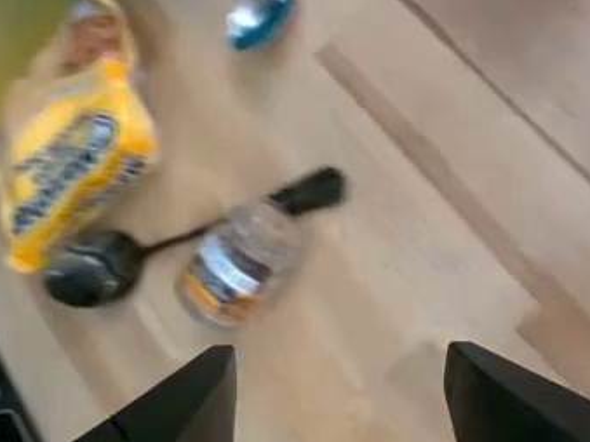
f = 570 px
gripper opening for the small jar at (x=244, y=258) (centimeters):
4
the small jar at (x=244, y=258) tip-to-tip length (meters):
0.06
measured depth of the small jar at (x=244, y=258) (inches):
10
